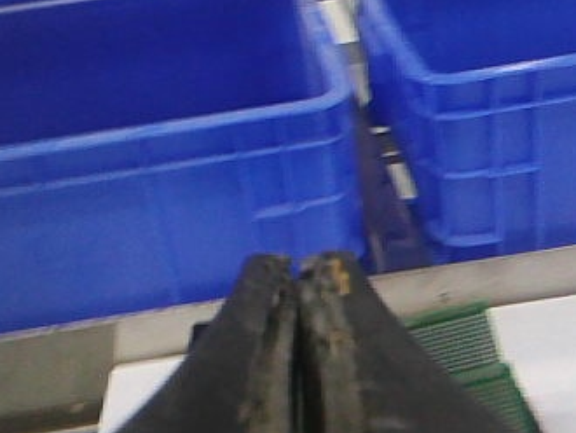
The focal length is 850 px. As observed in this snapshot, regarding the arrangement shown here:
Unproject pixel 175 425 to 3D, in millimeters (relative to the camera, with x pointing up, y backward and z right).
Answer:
(-18, -77, -10)

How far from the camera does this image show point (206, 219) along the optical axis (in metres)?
0.59

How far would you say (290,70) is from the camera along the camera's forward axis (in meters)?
0.85

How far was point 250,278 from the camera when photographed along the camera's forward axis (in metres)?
0.12

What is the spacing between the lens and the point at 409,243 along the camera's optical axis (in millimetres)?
651

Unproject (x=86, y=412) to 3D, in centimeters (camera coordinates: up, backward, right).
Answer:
(-14.4, -66.1, -14.9)

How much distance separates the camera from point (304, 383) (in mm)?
112

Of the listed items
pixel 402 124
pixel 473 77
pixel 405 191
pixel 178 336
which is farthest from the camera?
pixel 405 191

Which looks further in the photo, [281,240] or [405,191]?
[405,191]

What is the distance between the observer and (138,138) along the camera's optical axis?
54.9cm

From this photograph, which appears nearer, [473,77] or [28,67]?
[473,77]

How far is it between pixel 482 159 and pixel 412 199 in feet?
0.47

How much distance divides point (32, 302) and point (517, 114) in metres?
0.36

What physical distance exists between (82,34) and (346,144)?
36.2 centimetres

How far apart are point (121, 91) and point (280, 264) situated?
76.4cm

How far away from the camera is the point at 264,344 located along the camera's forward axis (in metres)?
0.10

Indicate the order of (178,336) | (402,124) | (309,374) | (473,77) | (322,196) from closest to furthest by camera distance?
(309,374), (473,77), (322,196), (178,336), (402,124)

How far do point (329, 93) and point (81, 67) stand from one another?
1.207 feet

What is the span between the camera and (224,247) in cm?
60.6

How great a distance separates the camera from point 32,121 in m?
0.86

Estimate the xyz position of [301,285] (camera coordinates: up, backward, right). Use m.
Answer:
(-0.009, -0.115, 0.002)

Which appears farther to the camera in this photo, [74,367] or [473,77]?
[74,367]

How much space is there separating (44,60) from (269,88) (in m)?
0.22
